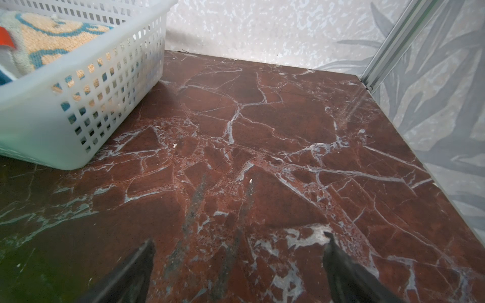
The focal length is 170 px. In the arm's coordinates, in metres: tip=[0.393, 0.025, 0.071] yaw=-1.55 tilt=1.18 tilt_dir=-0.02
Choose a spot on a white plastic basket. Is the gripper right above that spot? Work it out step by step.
White plastic basket: pixel (54, 129)
Going straight down, the gripper lands at: (227, 269)
Offset right in the image ≈ -0.145 m
Offset up in the image ≈ 0.081 m
Image right, in the arm's axes = (cos(yaw), sin(yaw)) = (cos(-1.55), sin(-1.55)) = (0.021, -1.000)
Image up, in the arm's axes = (-sin(yaw), cos(yaw)) = (1.000, 0.021)
Move = offset right × image right + offset up × image up = -0.145 × (0.021, -1.000) + 0.081 × (1.000, 0.021) = (0.078, 0.147) m
New position = tip + move = (0.393, 0.025) + (0.078, 0.147) = (0.471, 0.172) m
Length of the move = √(0.078² + 0.147²) = 0.166 m
Lined up (within 0.02 m)? 0.166 ≥ 0.02, so no
